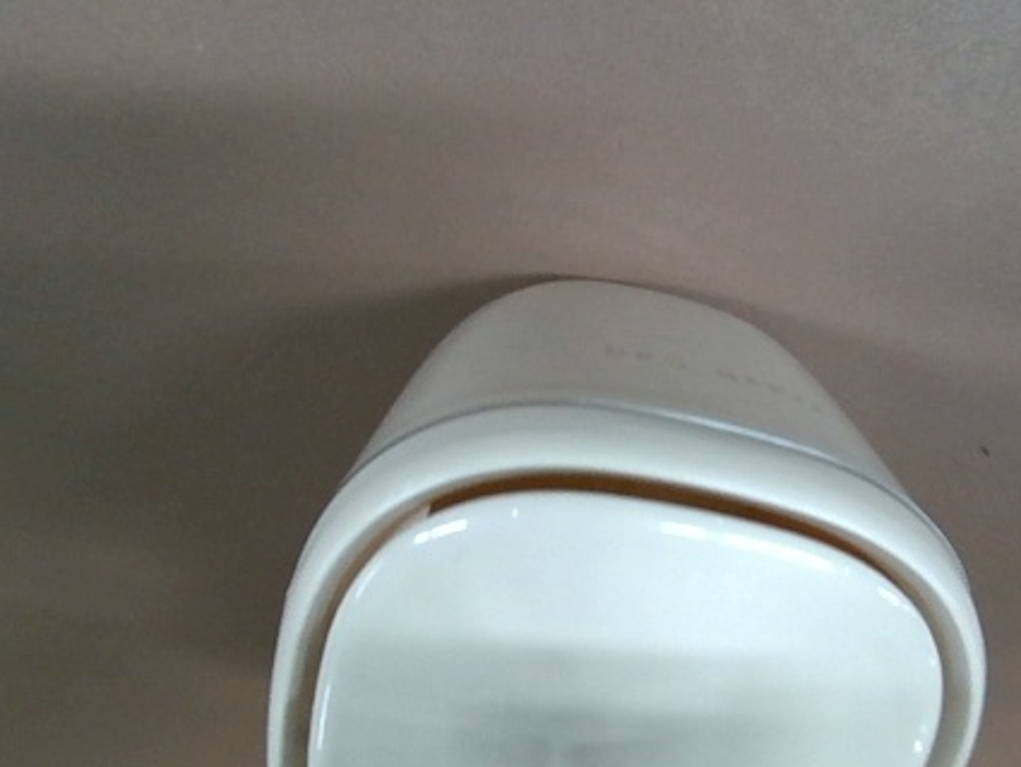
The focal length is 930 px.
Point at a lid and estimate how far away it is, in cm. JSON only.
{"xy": [719, 664], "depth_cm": 15.5}
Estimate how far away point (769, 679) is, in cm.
15.7
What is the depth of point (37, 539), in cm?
29.7
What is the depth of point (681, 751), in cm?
16.3
